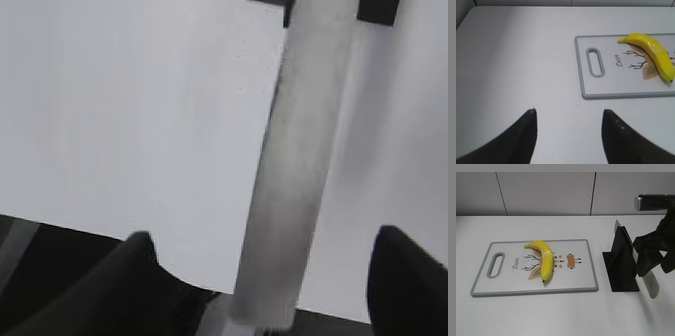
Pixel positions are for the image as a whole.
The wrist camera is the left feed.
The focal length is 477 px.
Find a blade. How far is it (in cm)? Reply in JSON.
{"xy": [297, 167], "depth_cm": 12.3}
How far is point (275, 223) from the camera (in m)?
0.126
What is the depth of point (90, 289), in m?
0.090
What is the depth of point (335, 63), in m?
0.118
